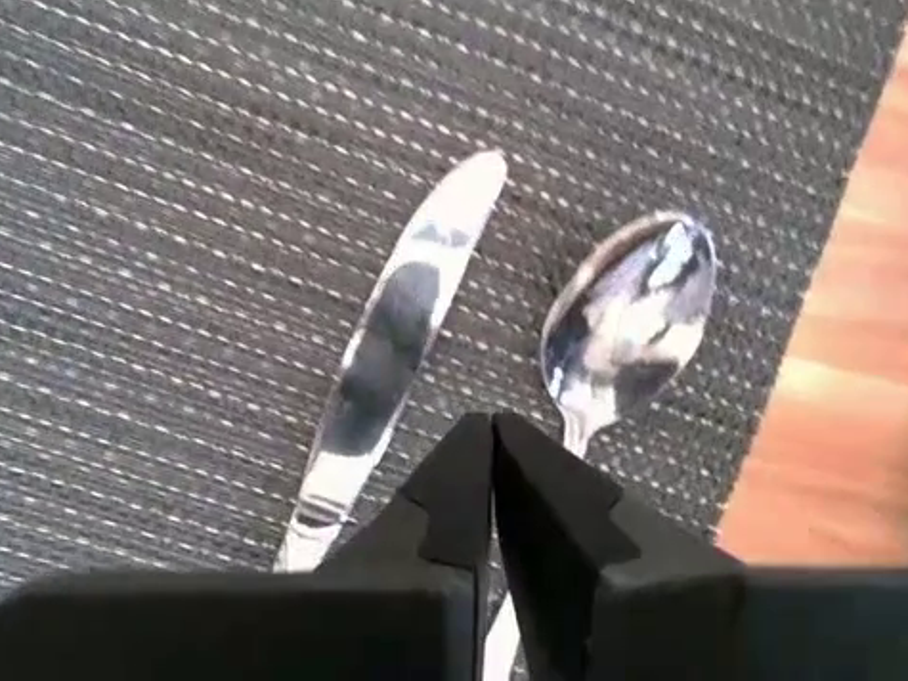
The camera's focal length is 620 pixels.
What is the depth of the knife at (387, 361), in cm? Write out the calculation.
True size ≈ 2.0 cm
Endpoints: (348, 343), (414, 373)
Size in the image = sqrt((414 - 348)^2 + (373 - 343)^2) = 72 px
Depth = focal length * true size / size in the image = 620 * 2.0 / 72 = 17.2 cm
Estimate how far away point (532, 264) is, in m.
0.17
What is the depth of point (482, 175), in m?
0.17
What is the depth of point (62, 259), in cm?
16.0
